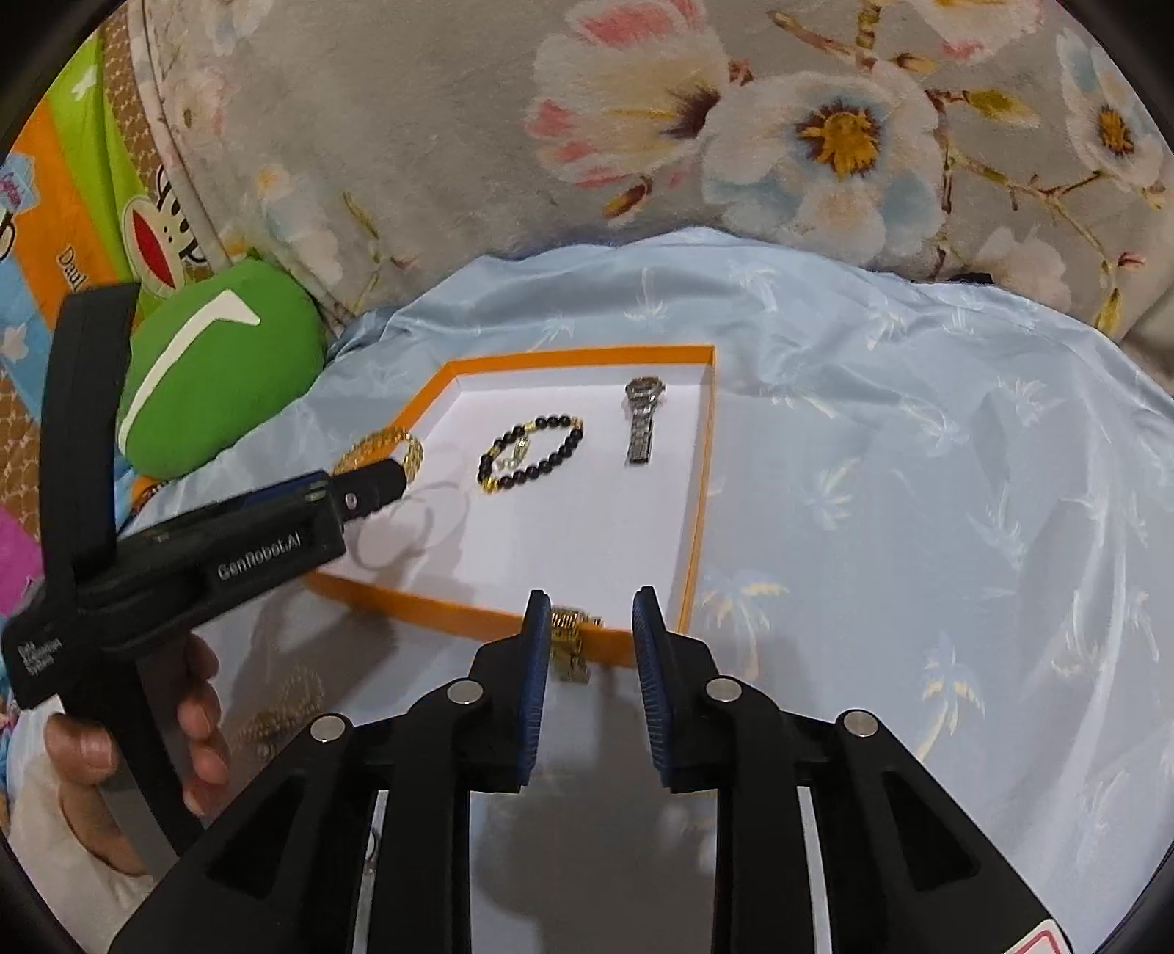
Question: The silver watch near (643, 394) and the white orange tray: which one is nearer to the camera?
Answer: The white orange tray

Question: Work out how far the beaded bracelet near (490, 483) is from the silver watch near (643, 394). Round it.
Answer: 11 cm

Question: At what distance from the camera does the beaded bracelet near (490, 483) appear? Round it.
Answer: 26 cm

